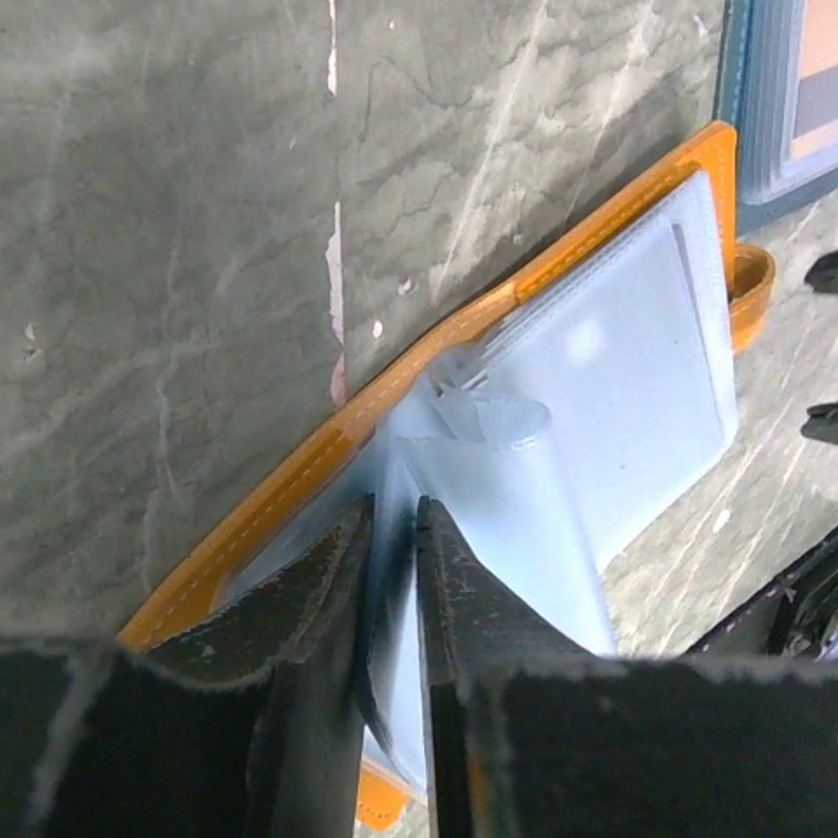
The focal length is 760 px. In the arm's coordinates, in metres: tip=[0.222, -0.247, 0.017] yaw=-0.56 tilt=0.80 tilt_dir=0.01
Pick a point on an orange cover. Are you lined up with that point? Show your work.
Orange cover: at (189, 592)
Where the gripper would land if lowered straight down: (367, 492)
Offset right in the picture ≈ -0.041 m
Offset up in the picture ≈ -0.003 m
Picture right, in the arm's axes = (cos(yaw), sin(yaw)) = (cos(-0.56), sin(-0.56)) = (0.847, -0.531)
Picture up, in the arm's axes = (-sin(yaw), cos(yaw)) = (0.531, 0.847)
Move = offset right × picture right + offset up × picture up = -0.041 × (0.847, -0.531) + (-0.003) × (0.531, 0.847) = (-0.036, 0.019) m
Target = tip + move = (0.222, -0.247) + (-0.036, 0.019) = (0.186, -0.228) m
Distance to move = √((-0.036)² + 0.019²) = 0.041 m
Lined up (within 0.02 m)? 0.041 ≥ 0.02, so no
